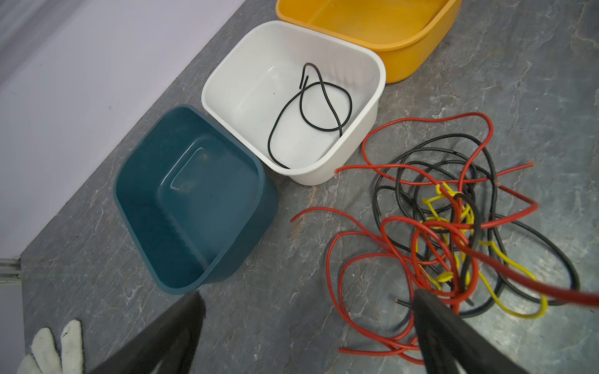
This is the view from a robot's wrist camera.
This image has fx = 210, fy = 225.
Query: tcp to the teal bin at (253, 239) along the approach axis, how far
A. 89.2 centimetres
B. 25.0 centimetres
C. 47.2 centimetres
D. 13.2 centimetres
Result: D
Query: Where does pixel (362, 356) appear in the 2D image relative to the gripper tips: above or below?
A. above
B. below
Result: B
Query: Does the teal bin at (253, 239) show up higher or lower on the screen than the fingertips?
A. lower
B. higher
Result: B
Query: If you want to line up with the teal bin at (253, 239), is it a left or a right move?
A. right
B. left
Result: B
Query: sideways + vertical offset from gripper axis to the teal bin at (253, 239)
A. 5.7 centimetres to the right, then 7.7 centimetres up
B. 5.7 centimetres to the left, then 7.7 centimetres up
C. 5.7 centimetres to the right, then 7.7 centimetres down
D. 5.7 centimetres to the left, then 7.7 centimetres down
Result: D
